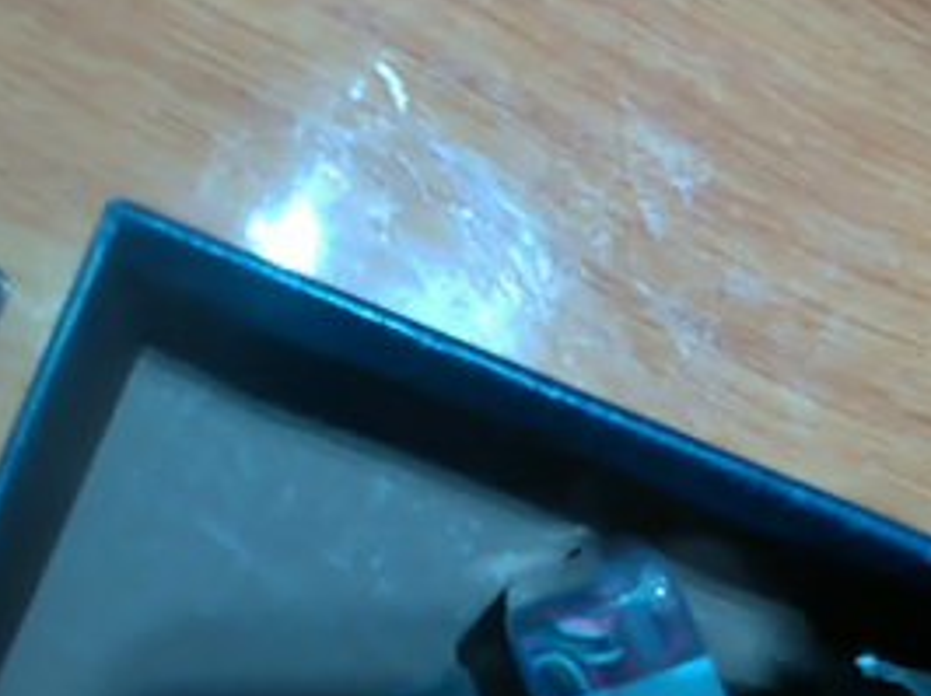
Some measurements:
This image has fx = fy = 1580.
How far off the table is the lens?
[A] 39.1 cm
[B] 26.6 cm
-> B
